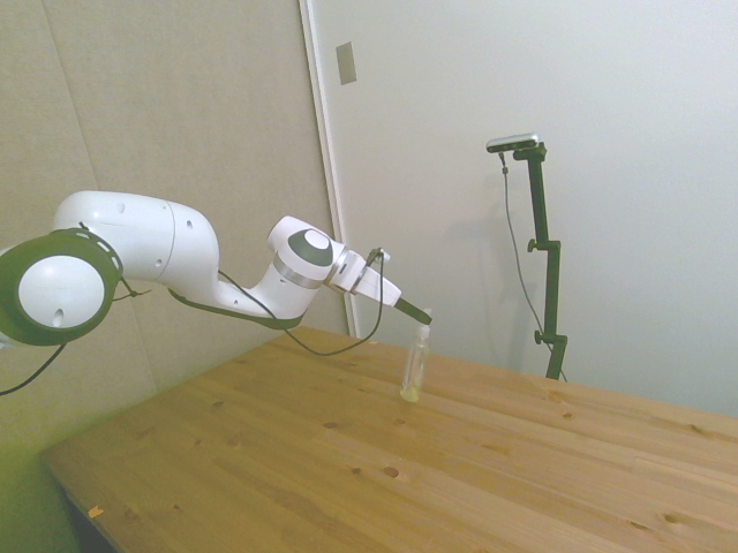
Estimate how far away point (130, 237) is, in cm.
52.5
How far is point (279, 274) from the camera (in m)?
0.762
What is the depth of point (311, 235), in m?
0.785
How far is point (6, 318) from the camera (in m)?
0.404
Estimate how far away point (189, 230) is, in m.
0.577
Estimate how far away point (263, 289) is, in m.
0.782
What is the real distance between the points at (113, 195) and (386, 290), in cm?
44.3
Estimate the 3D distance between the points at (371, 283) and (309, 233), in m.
0.140
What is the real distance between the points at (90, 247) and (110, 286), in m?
0.043
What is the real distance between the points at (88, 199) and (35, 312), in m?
0.154
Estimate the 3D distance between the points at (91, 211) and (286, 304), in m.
0.340
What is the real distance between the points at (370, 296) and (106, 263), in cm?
43.4
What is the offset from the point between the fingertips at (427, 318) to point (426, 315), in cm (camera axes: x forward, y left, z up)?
-1.0, 0.4, 0.8
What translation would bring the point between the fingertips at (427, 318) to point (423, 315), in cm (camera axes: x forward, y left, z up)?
-1.1, 0.8, 0.8
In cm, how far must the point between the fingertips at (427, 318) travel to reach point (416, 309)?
3.5
